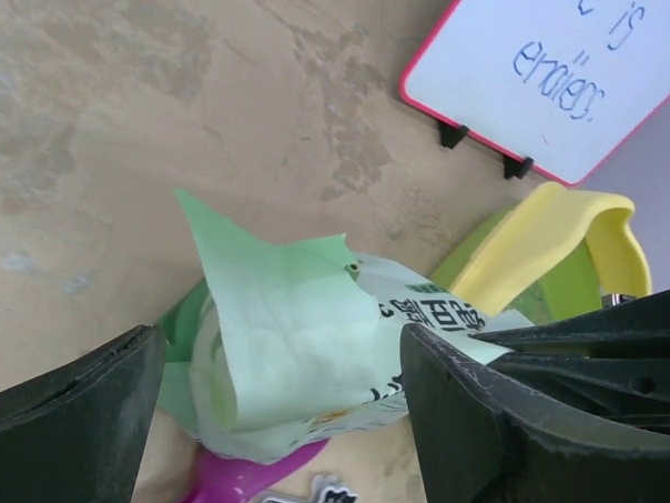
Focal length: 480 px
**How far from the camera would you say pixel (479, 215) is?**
0.638 m

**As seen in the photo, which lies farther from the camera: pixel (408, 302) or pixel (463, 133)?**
pixel (463, 133)

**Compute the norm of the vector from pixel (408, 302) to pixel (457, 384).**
0.191 m

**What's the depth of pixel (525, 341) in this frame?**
0.253 m

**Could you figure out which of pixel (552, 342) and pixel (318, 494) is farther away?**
pixel (318, 494)

